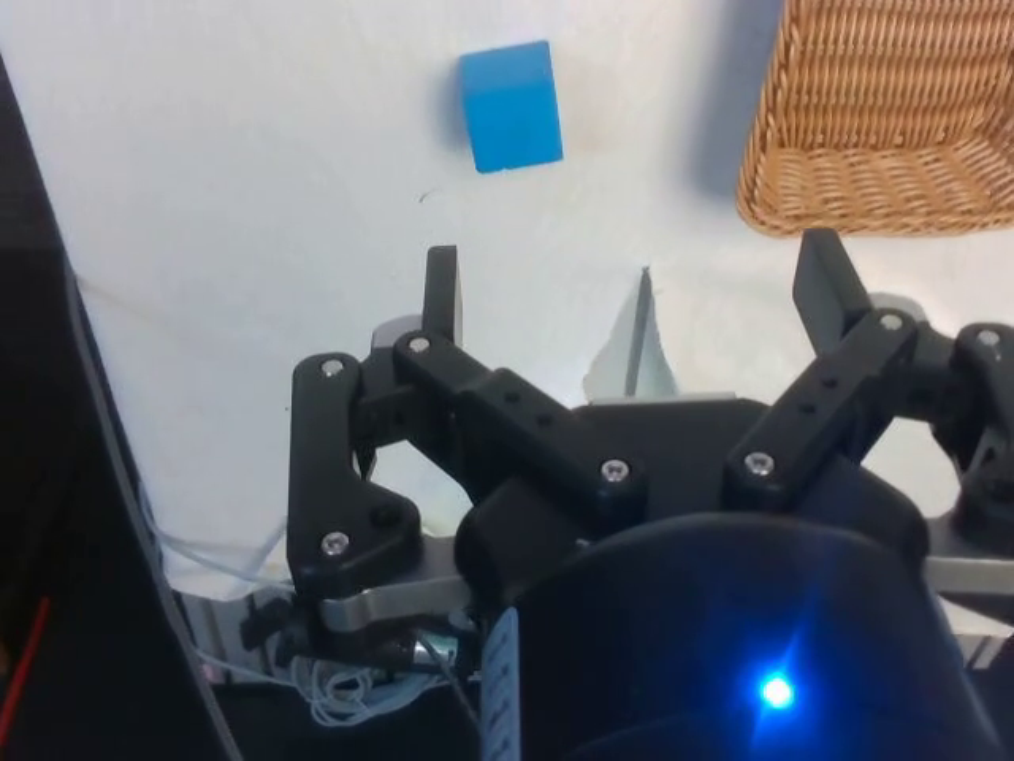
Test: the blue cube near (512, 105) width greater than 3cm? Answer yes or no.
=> yes
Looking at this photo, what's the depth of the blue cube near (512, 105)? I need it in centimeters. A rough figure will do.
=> approximately 52cm
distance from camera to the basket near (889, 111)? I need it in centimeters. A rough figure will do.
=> approximately 57cm
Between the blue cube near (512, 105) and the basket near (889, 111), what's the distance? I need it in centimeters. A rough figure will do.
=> approximately 23cm
